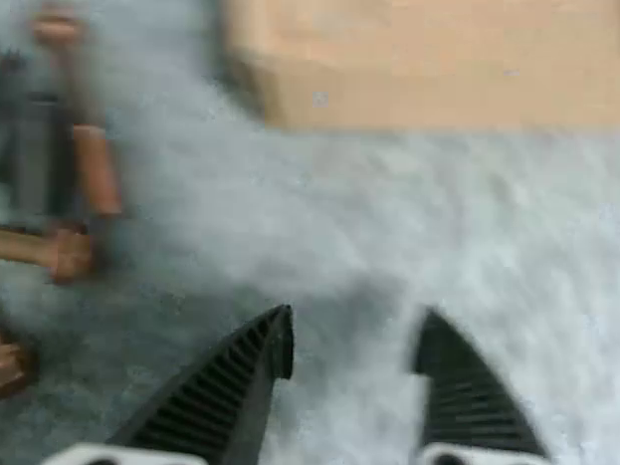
For this image, determine the depth of the point at (610,198). Roughly is fine.

145 mm.

Need to know if the point at (540,192) is further from the camera than the point at (497,429).

Yep.

Estimate how far from the lens the point at (30,64) is. Roughly is fine.

159 mm.

